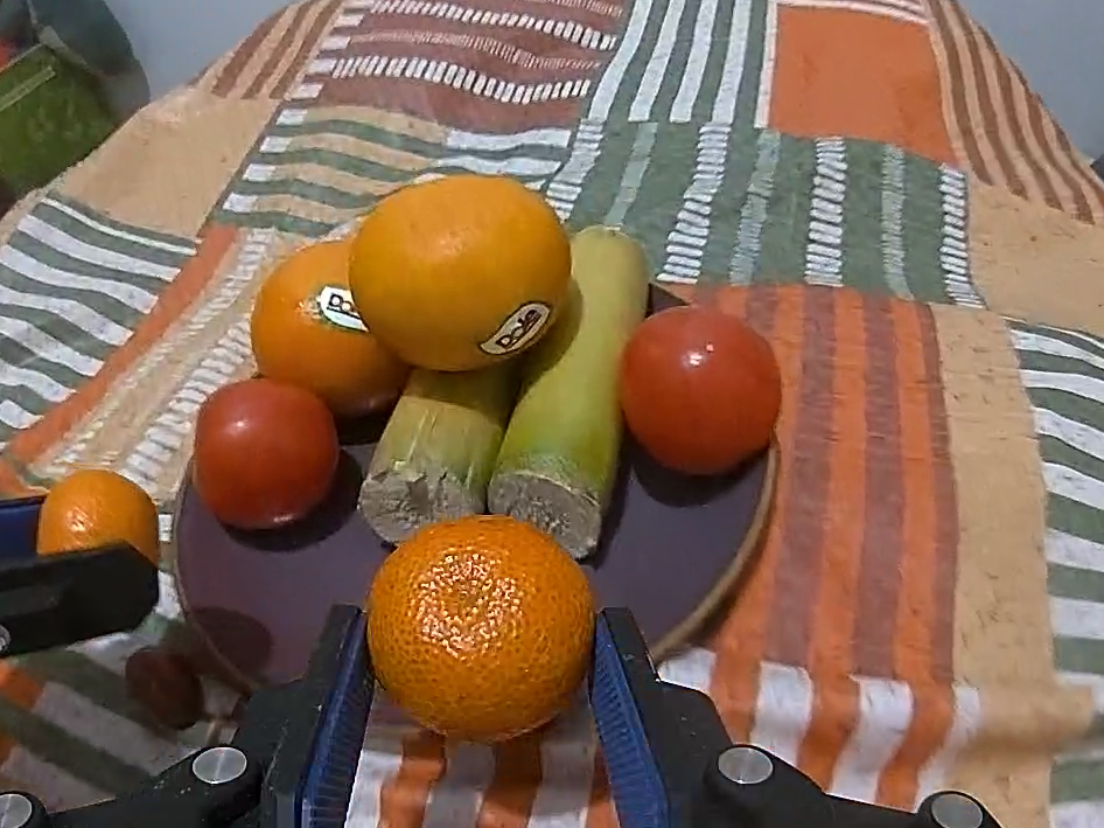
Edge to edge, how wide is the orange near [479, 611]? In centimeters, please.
3.6
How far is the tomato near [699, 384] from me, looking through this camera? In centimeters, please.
18.0
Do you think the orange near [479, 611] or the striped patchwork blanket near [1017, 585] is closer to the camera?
orange
